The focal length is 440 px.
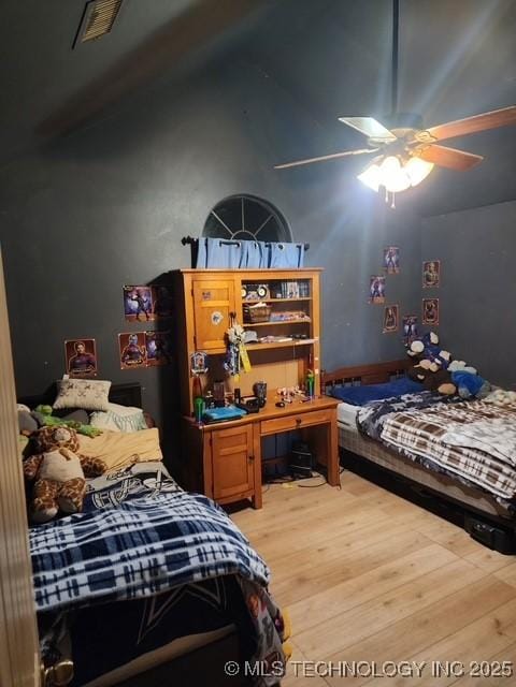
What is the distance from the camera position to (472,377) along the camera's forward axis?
160 inches

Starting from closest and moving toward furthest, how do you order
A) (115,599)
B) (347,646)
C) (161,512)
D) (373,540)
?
(115,599)
(161,512)
(347,646)
(373,540)

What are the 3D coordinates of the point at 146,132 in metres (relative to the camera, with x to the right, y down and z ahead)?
(-0.83, -1.58, 3.27)

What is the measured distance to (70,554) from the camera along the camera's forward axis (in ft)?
4.40

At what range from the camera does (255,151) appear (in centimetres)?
371

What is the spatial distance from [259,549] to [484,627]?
4.22 feet

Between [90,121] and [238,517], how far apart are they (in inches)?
117

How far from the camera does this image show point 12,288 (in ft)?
9.62

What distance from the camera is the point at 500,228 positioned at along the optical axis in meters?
4.05

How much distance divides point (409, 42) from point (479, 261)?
7.52 ft

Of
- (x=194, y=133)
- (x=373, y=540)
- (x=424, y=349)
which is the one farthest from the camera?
(x=424, y=349)

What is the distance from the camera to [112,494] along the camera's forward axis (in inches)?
87.5

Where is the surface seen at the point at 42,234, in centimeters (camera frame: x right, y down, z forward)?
(-148, -75, 300)

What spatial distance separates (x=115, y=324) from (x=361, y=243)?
2498 millimetres

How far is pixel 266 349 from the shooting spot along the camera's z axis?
12.5 ft

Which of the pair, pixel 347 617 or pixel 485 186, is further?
pixel 485 186

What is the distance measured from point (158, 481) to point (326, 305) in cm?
246

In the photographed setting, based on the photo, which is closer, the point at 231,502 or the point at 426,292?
the point at 231,502

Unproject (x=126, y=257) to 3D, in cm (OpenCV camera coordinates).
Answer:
(-99, -65, 329)

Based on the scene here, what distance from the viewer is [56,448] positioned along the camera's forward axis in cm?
236

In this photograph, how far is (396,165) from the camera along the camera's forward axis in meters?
2.20

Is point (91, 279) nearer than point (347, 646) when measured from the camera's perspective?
No

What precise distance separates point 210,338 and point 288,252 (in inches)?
41.4
